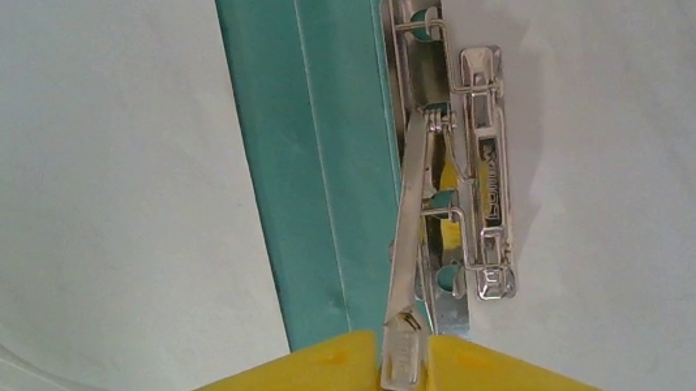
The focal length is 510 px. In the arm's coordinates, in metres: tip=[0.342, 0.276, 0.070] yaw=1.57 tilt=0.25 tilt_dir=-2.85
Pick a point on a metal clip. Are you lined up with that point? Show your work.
Metal clip: pixel (469, 170)
Spot straight below the gripper: (403, 356)
Error right in the image ~ 0.014 m
Error up in the image ~ 0.025 m
Image right, in the arm's axes = (cos(yaw), sin(yaw)) = (cos(1.57), sin(1.57)) = (0.001, 1.000)
Image up, in the arm's axes = (-sin(yaw), cos(yaw)) = (-1.000, 0.001)
Move = error right * image right + error up * image up = 0.014 * (0.001, 1.000) + 0.025 * (-1.000, 0.001) = (-0.025, 0.014) m
New position = tip + move = (0.342, 0.276) + (-0.025, 0.014) = (0.317, 0.290) m
Distance to move = sqrt((-0.025)**2 + 0.014**2) = 0.029 m
Lined up (within 0.02 m)? 0.029 >= 0.02, so no
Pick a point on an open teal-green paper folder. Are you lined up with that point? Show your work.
Open teal-green paper folder: pixel (309, 104)
Spot straight below the gripper: (403, 356)
Error right in the image ~ -0.029 m
Error up in the image ~ 0.042 m
Image right, in the arm's axes = (cos(yaw), sin(yaw)) = (cos(1.57), sin(1.57)) = (0.001, 1.000)
Image up, in the arm's axes = (-sin(yaw), cos(yaw)) = (-1.000, 0.001)
Move = error right * image right + error up * image up = -0.029 * (0.001, 1.000) + 0.042 * (-1.000, 0.001) = (-0.042, -0.029) m
New position = tip + move = (0.342, 0.276) + (-0.042, -0.029) = (0.300, 0.247) m
Distance to move = sqrt((-0.042)**2 + (-0.029)**2) = 0.051 m
Lined up (within 0.02 m)? 0.051 >= 0.02, so no
